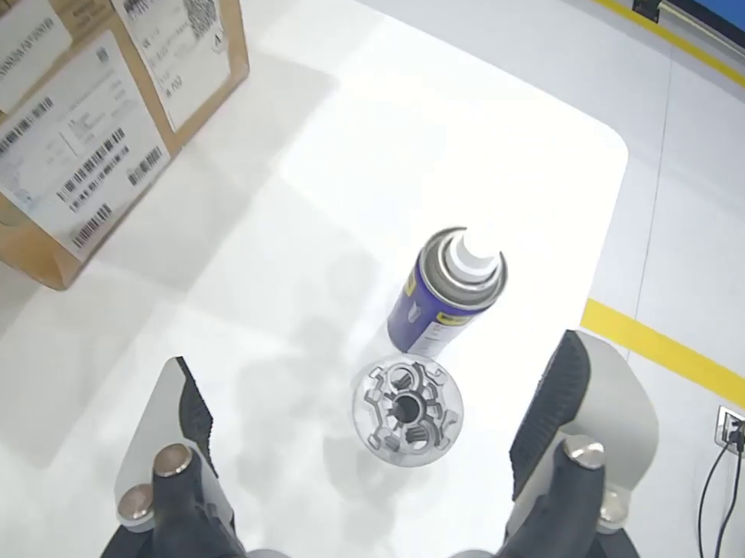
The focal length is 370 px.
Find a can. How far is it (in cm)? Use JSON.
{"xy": [453, 282], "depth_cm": 16.6}
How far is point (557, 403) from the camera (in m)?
0.087
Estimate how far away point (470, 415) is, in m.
0.246
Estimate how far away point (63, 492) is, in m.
0.206
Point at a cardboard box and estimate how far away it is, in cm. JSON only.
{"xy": [69, 55], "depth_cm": 16.7}
